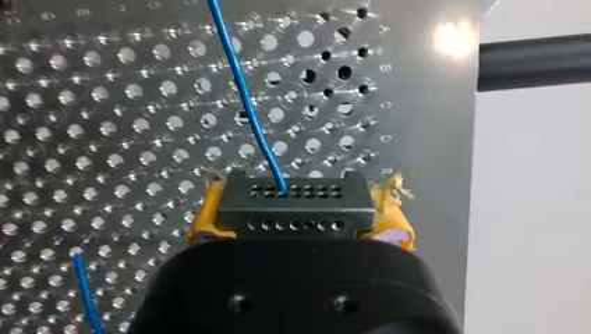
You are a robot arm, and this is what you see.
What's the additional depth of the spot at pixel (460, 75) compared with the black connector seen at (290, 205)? 0.108 metres
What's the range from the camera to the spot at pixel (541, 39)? 0.250 metres
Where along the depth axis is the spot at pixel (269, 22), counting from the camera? 0.225 metres
